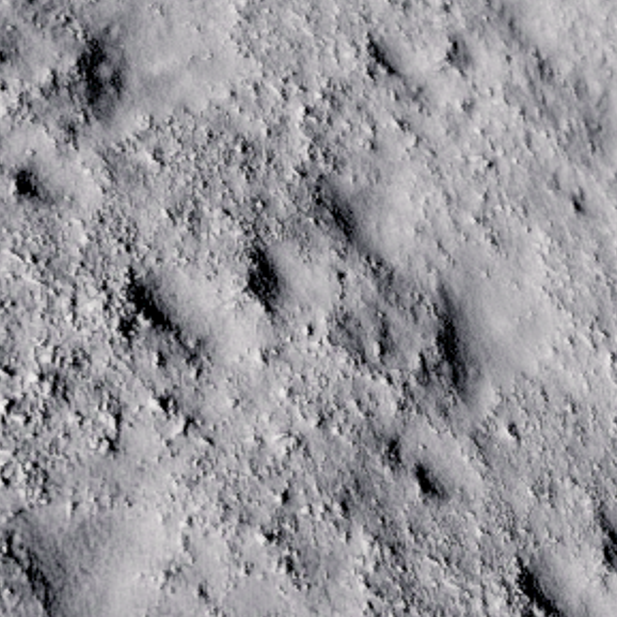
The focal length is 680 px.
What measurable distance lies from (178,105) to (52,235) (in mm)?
1882

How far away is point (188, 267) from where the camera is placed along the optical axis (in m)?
5.99

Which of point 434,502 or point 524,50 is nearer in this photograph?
point 434,502

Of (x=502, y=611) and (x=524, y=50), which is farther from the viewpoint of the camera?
(x=524, y=50)

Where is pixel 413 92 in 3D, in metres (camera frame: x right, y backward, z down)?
(1.19, -7.91, -2.32)

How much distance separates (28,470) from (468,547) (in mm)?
3520

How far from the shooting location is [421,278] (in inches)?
268

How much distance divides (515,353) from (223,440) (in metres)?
3.17

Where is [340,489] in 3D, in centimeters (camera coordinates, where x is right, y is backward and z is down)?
(27, -543, 151)

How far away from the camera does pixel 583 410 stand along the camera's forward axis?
6.71m

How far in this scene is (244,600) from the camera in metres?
4.77

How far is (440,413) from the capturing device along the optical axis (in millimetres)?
6123

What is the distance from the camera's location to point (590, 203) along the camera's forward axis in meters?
8.11

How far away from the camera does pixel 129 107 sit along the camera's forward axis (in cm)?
660

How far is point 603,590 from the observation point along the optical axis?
227 inches

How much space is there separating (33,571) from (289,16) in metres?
6.07

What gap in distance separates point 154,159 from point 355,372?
103 inches

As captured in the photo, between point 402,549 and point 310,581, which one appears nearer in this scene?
point 310,581

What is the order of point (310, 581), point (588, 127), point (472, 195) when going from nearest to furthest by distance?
point (310, 581), point (472, 195), point (588, 127)

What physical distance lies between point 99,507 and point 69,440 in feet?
1.75

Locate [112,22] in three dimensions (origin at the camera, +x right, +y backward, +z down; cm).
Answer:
(-181, -700, -261)

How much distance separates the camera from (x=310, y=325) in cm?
611

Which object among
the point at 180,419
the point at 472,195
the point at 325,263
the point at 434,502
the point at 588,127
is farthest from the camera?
the point at 588,127
